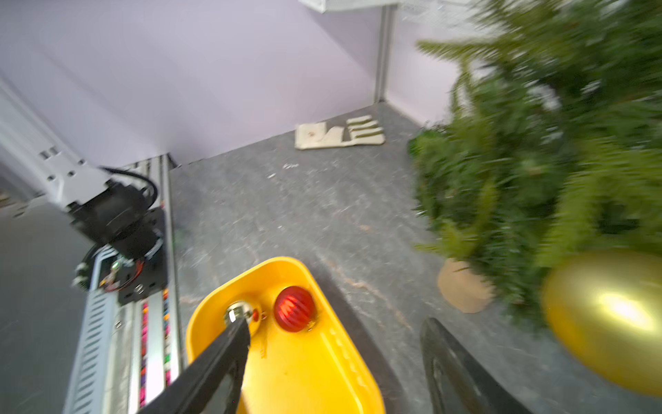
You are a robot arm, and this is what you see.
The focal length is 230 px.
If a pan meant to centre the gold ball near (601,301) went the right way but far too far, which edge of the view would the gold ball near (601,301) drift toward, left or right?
Left.

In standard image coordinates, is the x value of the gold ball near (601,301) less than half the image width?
No.

